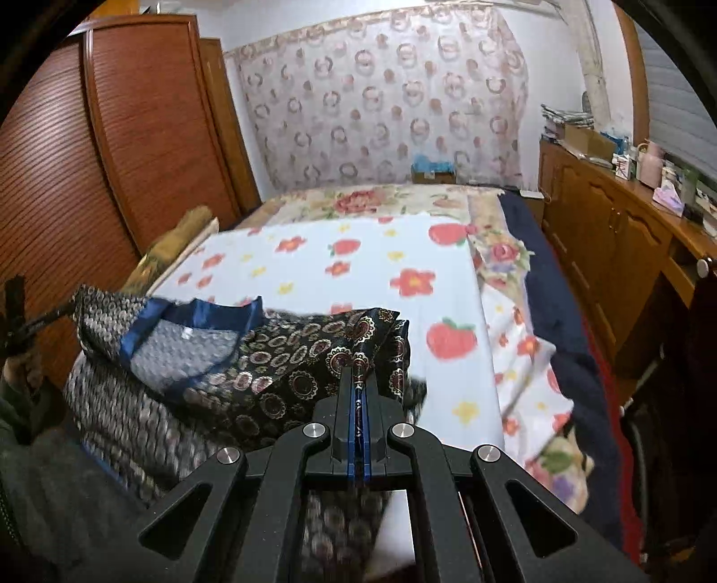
The surface at x=428, y=93 is how far from the camera? [meters] Answer in JSON.
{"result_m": 1.53}

How far does the surface at x=452, y=180 sit from the surface at x=428, y=93? [meters] Answer in JSON.
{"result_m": 0.72}

Could you estimate how far the surface at x=452, y=180 is from the camera? [meters] Answer in JSON.
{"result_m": 1.70}

camera to the surface at x=155, y=235 distance pls
[meters] Answer in JSON.
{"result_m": 0.95}

Where along the depth axis is the surface at x=136, y=173, counting from the camera? [meters] Answer in JSON.
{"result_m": 0.78}

